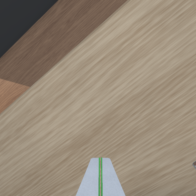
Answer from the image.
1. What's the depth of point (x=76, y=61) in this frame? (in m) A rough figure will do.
0.16 meters
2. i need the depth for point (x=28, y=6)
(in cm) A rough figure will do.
64 centimeters
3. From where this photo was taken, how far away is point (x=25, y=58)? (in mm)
838 millimeters
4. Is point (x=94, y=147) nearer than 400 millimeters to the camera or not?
yes
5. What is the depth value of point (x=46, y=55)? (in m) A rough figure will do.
0.83 meters
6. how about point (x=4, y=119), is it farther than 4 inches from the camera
yes
